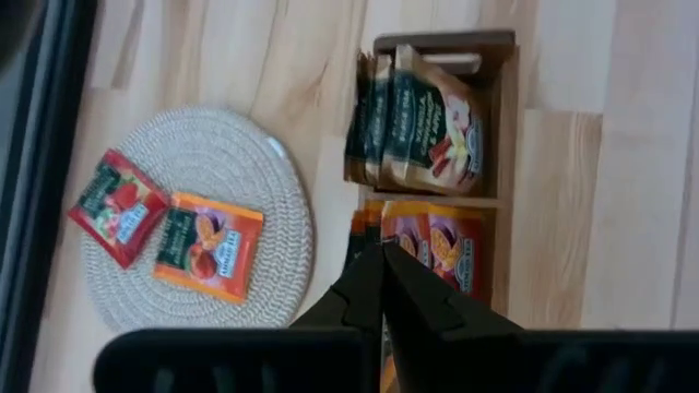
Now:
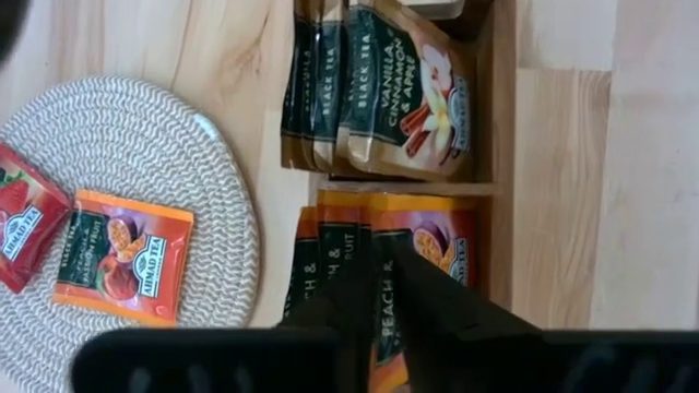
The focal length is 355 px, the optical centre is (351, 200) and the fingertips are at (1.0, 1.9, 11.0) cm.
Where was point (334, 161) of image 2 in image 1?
[380, 177]
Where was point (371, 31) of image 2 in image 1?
[410, 87]
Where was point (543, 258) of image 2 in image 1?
[542, 261]
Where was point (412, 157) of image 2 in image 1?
[437, 177]
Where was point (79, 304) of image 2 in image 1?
[169, 281]
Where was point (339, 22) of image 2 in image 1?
[387, 79]
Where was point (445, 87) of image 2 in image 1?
[464, 126]
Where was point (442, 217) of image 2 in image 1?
[453, 222]
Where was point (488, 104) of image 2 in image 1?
[496, 138]
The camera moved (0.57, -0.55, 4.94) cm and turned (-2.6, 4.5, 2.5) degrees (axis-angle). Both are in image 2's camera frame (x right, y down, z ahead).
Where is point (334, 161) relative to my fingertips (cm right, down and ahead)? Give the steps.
Match in image 1: (380, 177)
Lens distortion: small
Corrected for the turn = (380, 177) rotated by (2.6, -4.5, -2.5) degrees = (351, 160)
Disparity in x = 351 − 334 = 17 px
Pixels from centre = 351 − 351 = 0 px
Depth = (focal length × move right − pixels from centre × move ahead) ÷ disparity = (355 × 0.57 − 0 × 4.94) ÷ 17 = (202.35 − 0) ÷ 17 = 202.35 ÷ 17 = 11.9 cm
Right of the camera = (x − centre x) × depth ÷ focal length = (334 − 351) × 11.9 ÷ 355 = -0.6 cm
Down from the camera = (y − centre y) × depth ÷ focal length = (161 − 200) × 11.9 ÷ 355 = -1.3 cm
Offset = (right, down, depth) − fingertips = (-0.6, -1.3, 11.9) − (1.0, 1.9, 11.0) = (-1.6, -3.2, 0.9) cm
Is that point where the fingertips would close? no
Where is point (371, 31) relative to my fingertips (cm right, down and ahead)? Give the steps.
Match in image 1: (410, 87)
Lens distortion: small
Corrected for the turn = (410, 87) rotated by (2.6, -4.5, -2.5) degrees = (377, 68)
Disparity in y = 68 − 31 = 37 px
Pixels from centre = 68 − 200 = -132 px
Depth = (focal length × move down − pixels from centre × move ahead) ÷ disparity = (355 × (-0.55) − (-132) × 4.94) ÷ 37 = (-195.25 − (-652.08)) ÷ 37 = 456.83 ÷ 37 = 12.3 cm
Right of the camera = (x − centre x) × depth ÷ focal length = (371 − 351) × 12.3 ÷ 355 = 0.7 cm
Down from the camera = (y − centre y) × depth ÷ focal length = (31 − 200) × 12.3 ÷ 355 = -5.9 cm
Offset = (right, down, depth) − fingertips = (0.7, -5.9, 12.3) − (1.0, 1.9, 11.0) = (-0.3, -7.8, 1.3) cm
Is that point where the fingertips would close? no
